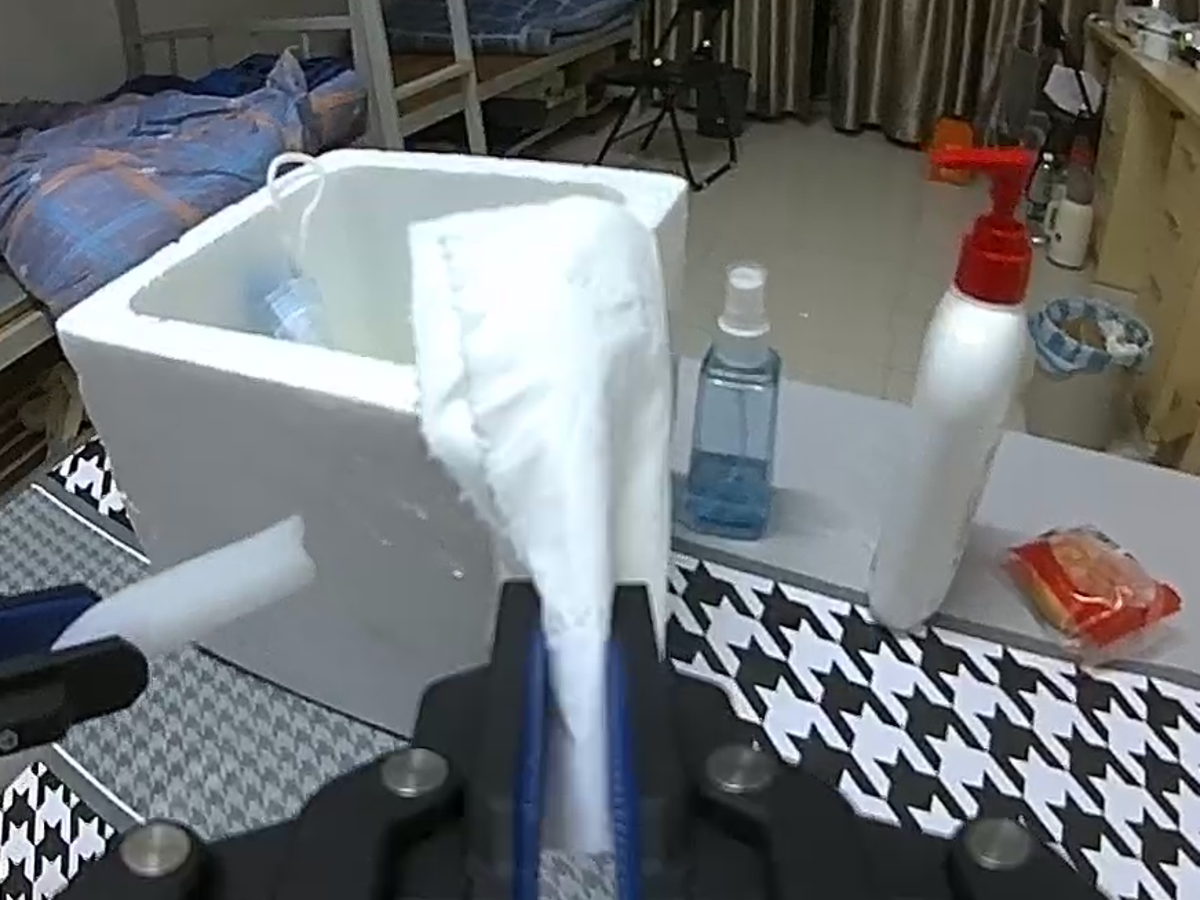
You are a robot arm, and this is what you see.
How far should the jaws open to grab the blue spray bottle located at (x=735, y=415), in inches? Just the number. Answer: 1.4
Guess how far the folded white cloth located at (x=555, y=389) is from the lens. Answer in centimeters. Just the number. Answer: 12.1
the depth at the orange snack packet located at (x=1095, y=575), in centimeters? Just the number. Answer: 31.6
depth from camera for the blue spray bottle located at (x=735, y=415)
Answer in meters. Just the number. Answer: 0.357
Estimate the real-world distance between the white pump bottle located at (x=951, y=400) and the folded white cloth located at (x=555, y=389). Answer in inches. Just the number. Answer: 8.0
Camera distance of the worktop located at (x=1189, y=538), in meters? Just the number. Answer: 0.358
